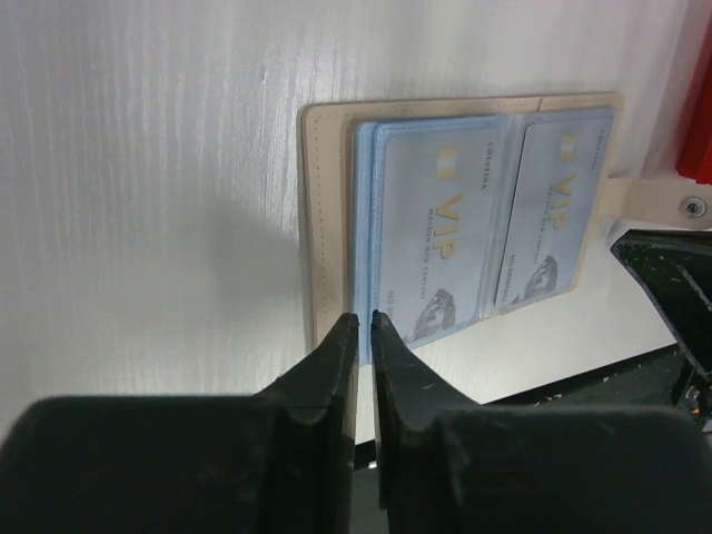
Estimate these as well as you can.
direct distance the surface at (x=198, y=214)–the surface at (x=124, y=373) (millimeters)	57
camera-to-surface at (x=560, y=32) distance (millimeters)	169
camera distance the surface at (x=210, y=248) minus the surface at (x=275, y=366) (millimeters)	-31
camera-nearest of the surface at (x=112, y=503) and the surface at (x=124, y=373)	surface at (x=112, y=503)
